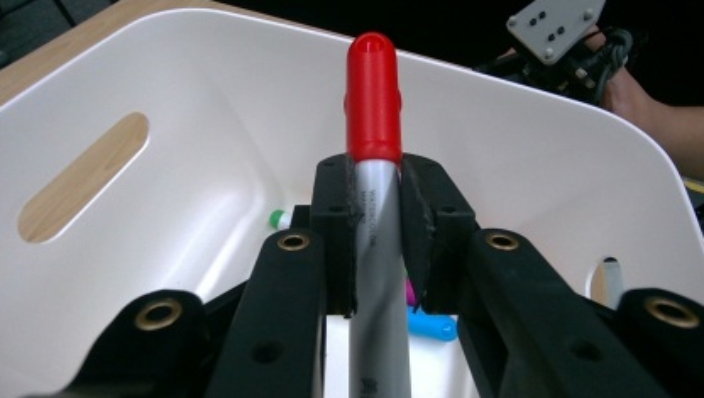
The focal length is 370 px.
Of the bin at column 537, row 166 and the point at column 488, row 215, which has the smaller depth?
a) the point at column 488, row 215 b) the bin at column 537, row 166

b)

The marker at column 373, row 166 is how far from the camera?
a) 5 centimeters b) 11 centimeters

b)

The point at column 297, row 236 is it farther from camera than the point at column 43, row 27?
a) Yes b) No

b)

